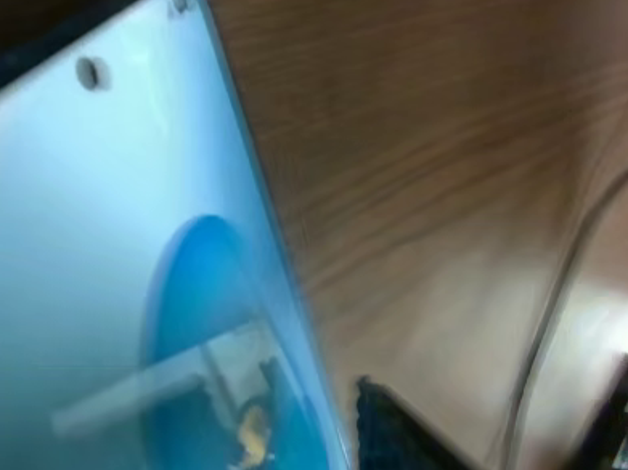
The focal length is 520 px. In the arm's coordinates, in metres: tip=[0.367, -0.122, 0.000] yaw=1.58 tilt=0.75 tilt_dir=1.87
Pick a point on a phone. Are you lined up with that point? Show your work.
Phone: pixel (26, 347)
Spot straight below the gripper: (190, 375)
Gap right in the picture ≈ -0.036 m
Gap up in the picture ≈ 0.024 m
Picture right, in the arm's axes = (cos(yaw), sin(yaw)) = (cos(1.58), sin(1.58)) = (-0.009, 1.000)
Picture up, in the arm's axes = (-sin(yaw), cos(yaw)) = (-1.000, -0.009)
Move = gap right * picture right + gap up * picture up = -0.036 * (-0.009, 1.000) + 0.024 * (-1.000, -0.009) = (-0.024, -0.036) m
New position = tip + move = (0.367, -0.122) + (-0.024, -0.036) = (0.343, -0.158) m
Length of the move = sqrt((-0.024)^2 + (-0.036)^2) = 0.043 m
Lined up (within 0.02 m)? 0.043 >= 0.02, so no
